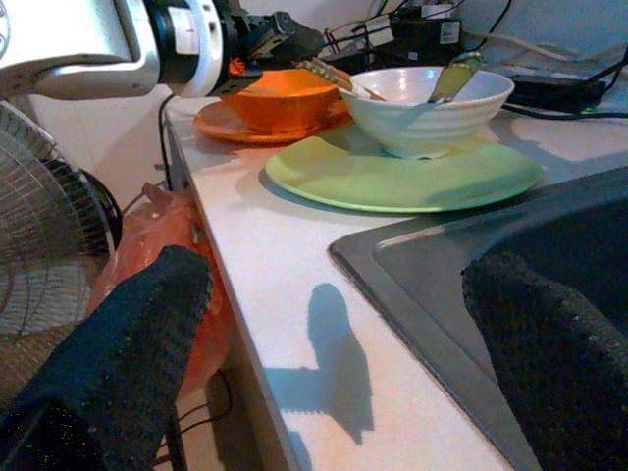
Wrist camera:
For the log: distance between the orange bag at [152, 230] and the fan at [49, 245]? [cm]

14.6

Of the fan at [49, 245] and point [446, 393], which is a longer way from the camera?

fan at [49, 245]

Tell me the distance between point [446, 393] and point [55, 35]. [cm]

24.0

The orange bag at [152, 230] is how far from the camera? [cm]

46.1

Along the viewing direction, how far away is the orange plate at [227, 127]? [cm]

48.9

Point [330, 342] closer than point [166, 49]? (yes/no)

yes

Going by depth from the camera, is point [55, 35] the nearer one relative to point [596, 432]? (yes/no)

no

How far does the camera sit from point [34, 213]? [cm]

47.2

